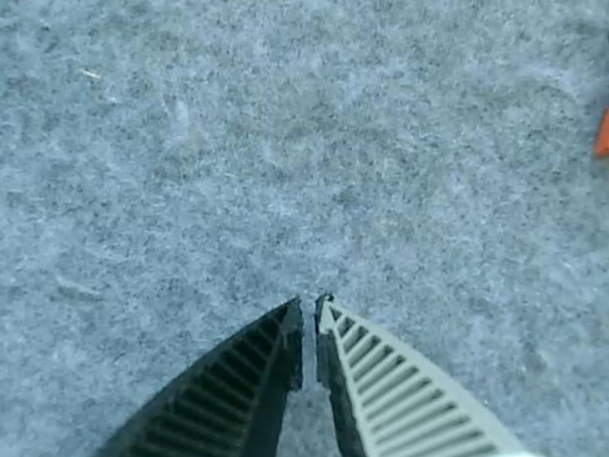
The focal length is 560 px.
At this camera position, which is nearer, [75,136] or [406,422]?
[406,422]

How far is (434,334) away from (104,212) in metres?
0.085

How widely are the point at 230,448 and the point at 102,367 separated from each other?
62mm

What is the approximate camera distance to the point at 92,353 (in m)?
0.138

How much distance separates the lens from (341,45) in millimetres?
139

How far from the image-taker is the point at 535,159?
0.132 metres

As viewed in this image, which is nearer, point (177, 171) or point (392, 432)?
point (392, 432)

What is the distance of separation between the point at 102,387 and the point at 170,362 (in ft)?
0.056

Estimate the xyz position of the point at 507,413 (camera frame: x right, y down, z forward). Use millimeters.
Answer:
(47, 43, 129)

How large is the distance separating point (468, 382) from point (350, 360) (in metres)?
0.042

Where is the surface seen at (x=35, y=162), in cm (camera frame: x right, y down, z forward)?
(-6.6, -1.6, 14.3)

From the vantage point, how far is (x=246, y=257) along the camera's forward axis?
13.7 cm

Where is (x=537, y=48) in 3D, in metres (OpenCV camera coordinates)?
(0.056, -0.043, 0.134)

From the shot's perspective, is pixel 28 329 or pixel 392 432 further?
pixel 28 329

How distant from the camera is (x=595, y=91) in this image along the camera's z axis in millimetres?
132

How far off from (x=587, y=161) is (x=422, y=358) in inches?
2.65

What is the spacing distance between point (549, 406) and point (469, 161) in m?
0.060

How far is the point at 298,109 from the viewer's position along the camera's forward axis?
138 millimetres

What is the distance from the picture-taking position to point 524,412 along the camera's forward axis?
0.420ft

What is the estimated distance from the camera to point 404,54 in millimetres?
137

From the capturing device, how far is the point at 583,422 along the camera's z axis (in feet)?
0.415
